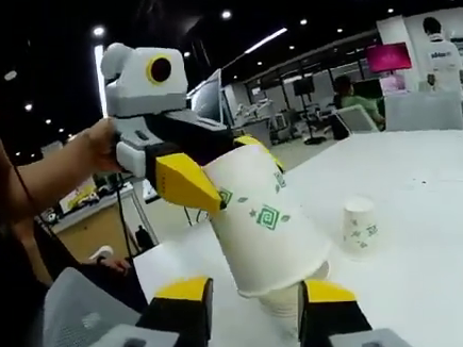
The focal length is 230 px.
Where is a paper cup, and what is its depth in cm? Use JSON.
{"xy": [275, 248], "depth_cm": 12.5}
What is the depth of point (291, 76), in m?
4.944
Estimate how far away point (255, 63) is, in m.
5.091
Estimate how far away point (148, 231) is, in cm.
187.3
